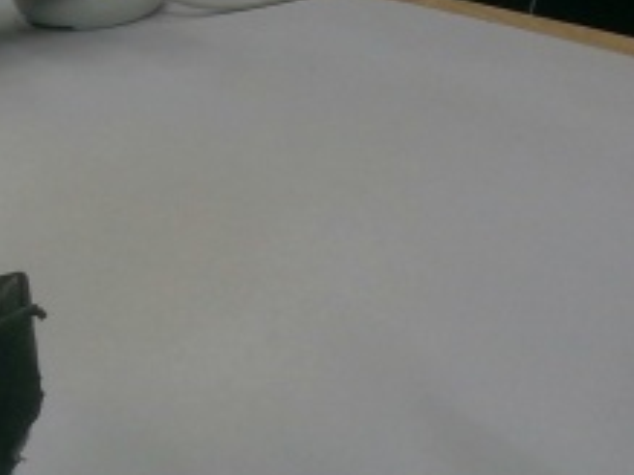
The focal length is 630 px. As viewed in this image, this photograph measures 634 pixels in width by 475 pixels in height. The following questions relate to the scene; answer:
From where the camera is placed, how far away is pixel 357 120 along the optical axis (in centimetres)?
35.0

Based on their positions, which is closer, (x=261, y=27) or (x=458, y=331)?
(x=458, y=331)

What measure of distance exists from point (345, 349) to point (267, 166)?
12.4 centimetres

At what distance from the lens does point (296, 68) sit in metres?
0.408

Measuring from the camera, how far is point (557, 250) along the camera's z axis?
0.261 metres

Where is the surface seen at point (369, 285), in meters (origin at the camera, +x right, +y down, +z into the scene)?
(0.019, 0.018, 0.241)

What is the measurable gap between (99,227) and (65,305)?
5.0cm

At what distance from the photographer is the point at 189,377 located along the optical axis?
7.94 inches

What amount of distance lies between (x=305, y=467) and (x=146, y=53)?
33.3cm

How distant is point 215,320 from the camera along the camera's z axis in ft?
0.735

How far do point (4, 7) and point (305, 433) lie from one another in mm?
470

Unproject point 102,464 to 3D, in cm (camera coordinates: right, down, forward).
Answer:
(-6.2, 6.6, 17.5)

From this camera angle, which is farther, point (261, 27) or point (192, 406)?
point (261, 27)

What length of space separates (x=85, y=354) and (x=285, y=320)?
0.070 meters

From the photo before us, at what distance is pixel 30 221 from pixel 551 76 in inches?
12.30

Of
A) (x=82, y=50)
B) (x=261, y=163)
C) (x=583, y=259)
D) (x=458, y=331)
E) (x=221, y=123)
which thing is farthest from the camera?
(x=82, y=50)

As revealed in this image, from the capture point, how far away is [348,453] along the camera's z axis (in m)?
0.181

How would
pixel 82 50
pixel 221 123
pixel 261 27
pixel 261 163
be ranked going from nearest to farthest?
pixel 261 163 < pixel 221 123 < pixel 82 50 < pixel 261 27

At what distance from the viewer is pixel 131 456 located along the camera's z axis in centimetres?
17.8

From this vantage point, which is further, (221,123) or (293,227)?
(221,123)

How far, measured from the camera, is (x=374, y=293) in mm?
237

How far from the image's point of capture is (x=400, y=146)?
327 millimetres

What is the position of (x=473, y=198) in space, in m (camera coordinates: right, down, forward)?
(0.070, -0.017, 0.291)
